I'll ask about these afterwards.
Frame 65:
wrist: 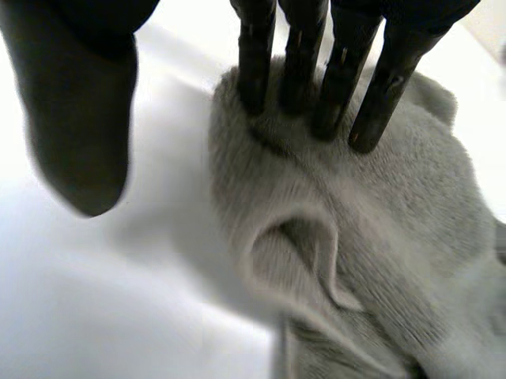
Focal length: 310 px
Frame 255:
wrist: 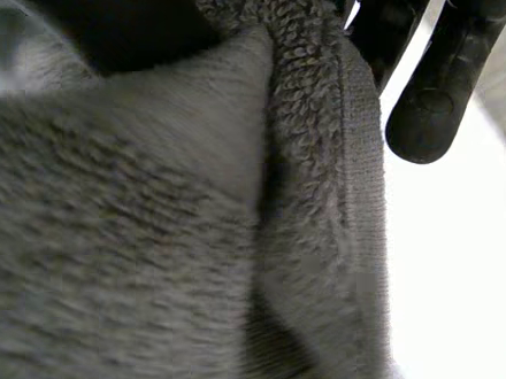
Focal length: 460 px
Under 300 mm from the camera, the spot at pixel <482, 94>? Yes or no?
no
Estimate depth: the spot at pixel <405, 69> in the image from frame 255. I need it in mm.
around 557 mm
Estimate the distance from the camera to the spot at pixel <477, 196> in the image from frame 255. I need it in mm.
around 476 mm
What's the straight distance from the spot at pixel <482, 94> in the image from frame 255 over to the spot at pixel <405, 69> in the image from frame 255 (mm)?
around 166 mm
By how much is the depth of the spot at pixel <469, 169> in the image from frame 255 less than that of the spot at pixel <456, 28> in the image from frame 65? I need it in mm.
164 mm
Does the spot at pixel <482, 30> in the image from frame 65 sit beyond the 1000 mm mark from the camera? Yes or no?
no
